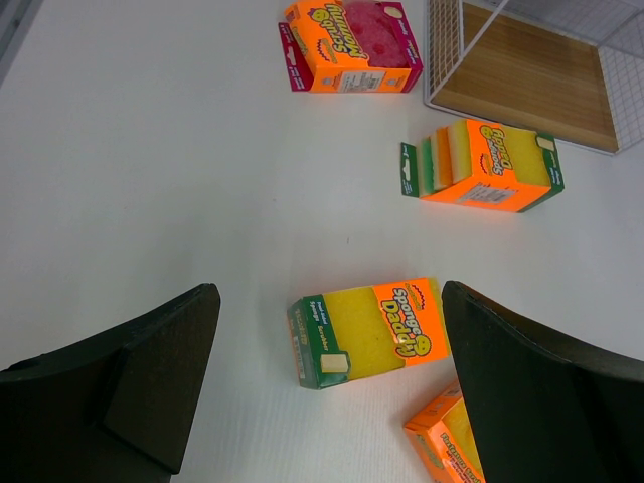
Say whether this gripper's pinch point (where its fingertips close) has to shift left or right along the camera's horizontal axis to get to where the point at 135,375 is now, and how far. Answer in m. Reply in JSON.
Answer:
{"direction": "left", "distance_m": 0.045}

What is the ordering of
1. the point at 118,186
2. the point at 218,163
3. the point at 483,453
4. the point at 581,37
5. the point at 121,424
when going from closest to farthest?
the point at 121,424
the point at 483,453
the point at 118,186
the point at 218,163
the point at 581,37

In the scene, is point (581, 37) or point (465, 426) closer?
point (465, 426)

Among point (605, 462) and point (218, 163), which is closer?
point (605, 462)

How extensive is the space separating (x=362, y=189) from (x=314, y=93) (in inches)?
5.09

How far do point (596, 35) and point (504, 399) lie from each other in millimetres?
750

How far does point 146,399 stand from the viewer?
3.73 inches

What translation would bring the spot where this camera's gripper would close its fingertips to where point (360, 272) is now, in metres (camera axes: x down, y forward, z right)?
(0.011, 0.250, 0.033)

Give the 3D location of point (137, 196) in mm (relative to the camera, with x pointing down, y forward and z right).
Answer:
(-42, 365, -177)

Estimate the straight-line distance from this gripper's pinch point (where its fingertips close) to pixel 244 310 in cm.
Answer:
22.6

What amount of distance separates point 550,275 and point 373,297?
0.863ft

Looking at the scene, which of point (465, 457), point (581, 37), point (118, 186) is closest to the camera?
point (465, 457)

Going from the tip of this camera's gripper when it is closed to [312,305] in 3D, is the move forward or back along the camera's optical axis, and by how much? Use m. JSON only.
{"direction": "forward", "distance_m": 0.157}

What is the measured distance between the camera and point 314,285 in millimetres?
382

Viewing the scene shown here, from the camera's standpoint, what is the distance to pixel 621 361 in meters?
0.073

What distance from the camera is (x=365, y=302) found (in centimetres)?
32.0

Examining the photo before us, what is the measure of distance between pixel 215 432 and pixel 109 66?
37.0 centimetres

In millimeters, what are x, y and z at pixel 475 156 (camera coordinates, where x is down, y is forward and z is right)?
(-87, 399, 151)

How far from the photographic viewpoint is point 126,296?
1.101 ft

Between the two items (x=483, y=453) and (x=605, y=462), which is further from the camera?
(x=483, y=453)

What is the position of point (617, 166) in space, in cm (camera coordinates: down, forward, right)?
(-10.7, 55.0, 41.0)

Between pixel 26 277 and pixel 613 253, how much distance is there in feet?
2.093

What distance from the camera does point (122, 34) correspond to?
41.4 centimetres

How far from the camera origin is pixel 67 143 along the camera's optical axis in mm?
364

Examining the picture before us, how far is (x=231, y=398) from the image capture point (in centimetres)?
33.2

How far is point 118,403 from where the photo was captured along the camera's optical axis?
0.272 feet

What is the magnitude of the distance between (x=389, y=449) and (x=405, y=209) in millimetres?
240
